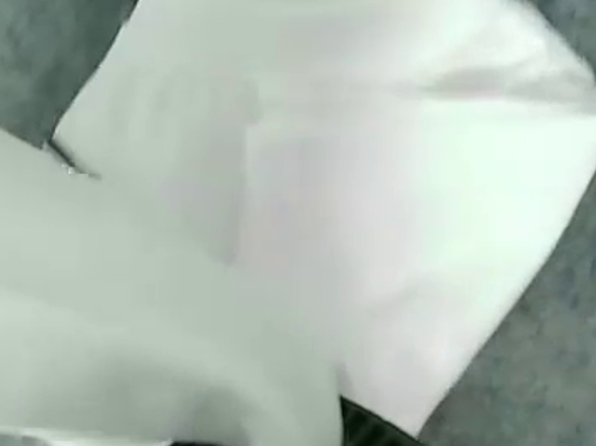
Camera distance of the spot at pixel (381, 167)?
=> In this image, the depth of the spot at pixel (381, 167) is roughly 21.4 centimeters.
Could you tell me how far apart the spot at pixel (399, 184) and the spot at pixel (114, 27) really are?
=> A straight line from the spot at pixel (399, 184) to the spot at pixel (114, 27) would be 9.5 centimeters long.
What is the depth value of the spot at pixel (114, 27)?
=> The z-distance from the camera to the spot at pixel (114, 27) is 22.8 centimeters.
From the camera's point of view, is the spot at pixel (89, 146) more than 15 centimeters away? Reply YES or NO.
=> YES.
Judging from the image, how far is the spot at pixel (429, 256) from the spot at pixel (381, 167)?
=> Between the spot at pixel (429, 256) and the spot at pixel (381, 167), the distance is 2.9 centimeters.
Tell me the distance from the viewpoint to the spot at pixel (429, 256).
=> From the viewpoint of this photo, the spot at pixel (429, 256) is 21.4 centimeters away.
